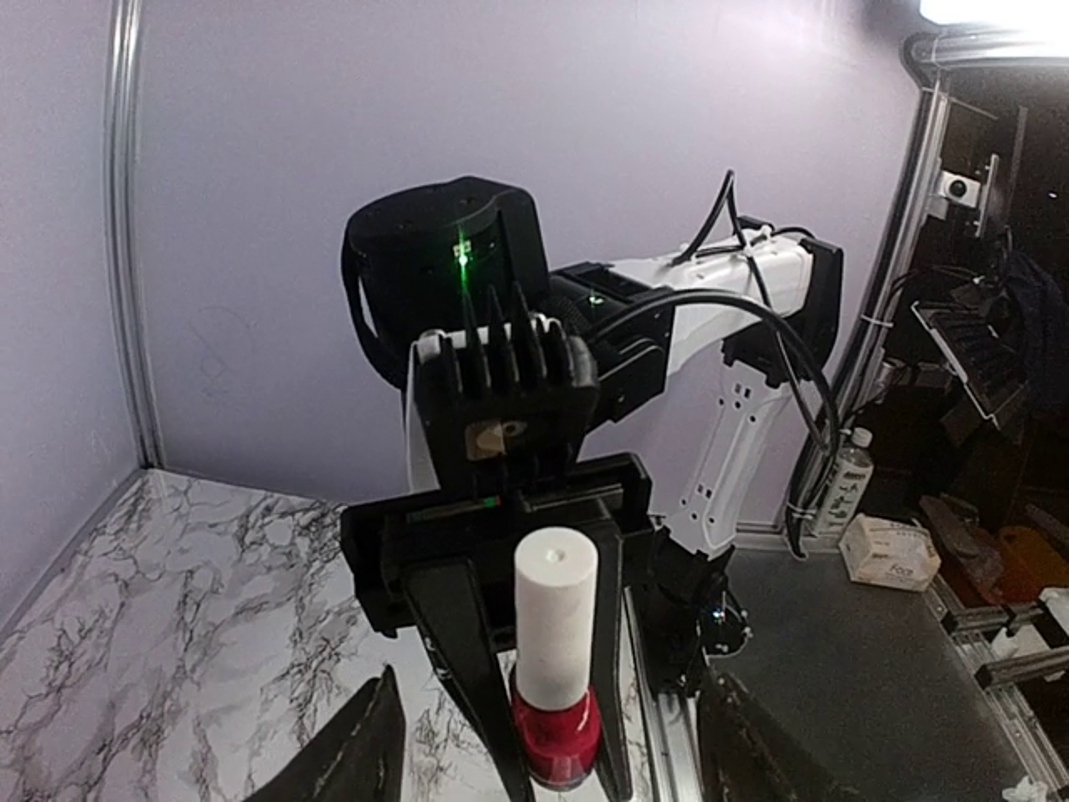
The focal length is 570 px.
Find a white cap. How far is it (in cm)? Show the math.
Position in the image: (555, 555)
Edges: (516, 619), (592, 619)
Size in the image = 592 − 516 = 76 px
Real size ≈ 1.4 cm
Depth = focal length × real size ÷ size in the image = 570 × 1.4 ÷ 76 = 10.5 cm
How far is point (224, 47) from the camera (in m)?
0.510
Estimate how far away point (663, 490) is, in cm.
79.4
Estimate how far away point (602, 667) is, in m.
0.141
